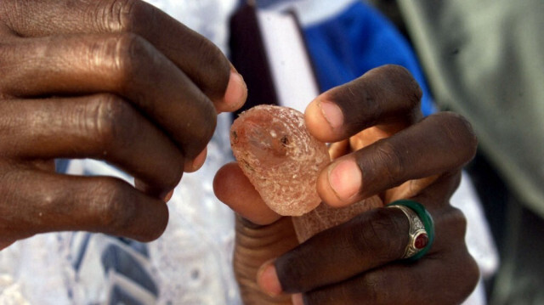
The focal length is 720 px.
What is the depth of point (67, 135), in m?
0.21
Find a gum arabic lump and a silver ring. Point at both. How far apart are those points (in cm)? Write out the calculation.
Gum arabic lump: pixel (288, 166), depth ≈ 25.7 cm
Silver ring: pixel (414, 233), depth ≈ 26.3 cm
Difference in the image plane ≈ 5.2 cm
Depth difference = 26.3 − 25.7 = 0.6 cm
Total distance = √(difference in the image plane² + depth difference²) = √(5.2² + 0.6²) = 5.2 cm
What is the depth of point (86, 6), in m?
0.22
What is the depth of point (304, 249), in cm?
26.7
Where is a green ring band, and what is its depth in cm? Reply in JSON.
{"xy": [423, 219], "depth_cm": 26.6}
